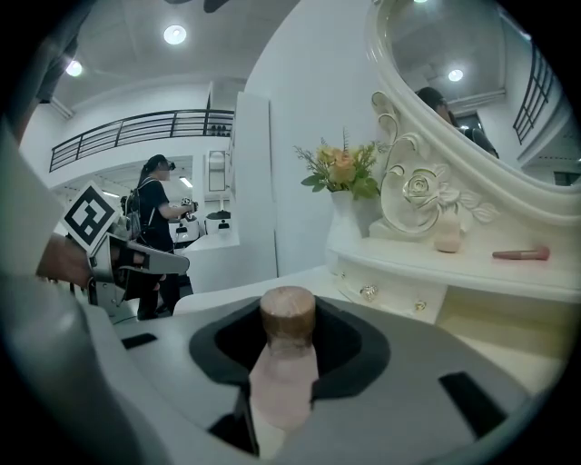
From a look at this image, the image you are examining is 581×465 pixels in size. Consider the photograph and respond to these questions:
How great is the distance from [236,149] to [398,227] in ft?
3.085

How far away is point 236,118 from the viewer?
0.751 meters

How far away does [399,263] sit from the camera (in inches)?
5.29

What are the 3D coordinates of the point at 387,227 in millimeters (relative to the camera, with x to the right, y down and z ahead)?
(197, -7, 244)

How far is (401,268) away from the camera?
0.125 m

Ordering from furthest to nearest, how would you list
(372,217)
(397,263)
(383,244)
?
(372,217)
(383,244)
(397,263)

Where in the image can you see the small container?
(285,369)

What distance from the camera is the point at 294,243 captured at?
27.83 inches

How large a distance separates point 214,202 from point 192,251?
2.168m

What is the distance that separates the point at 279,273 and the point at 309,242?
0.457m

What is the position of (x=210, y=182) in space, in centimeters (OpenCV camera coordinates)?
(-100.4, -61.5, 152.3)

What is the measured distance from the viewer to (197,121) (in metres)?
2.342

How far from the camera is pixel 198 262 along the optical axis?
71.7 centimetres

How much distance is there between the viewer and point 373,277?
156mm

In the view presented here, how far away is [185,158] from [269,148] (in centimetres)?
265.8

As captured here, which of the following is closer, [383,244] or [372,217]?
[383,244]

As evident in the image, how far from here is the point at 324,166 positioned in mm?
283

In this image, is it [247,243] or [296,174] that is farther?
[247,243]
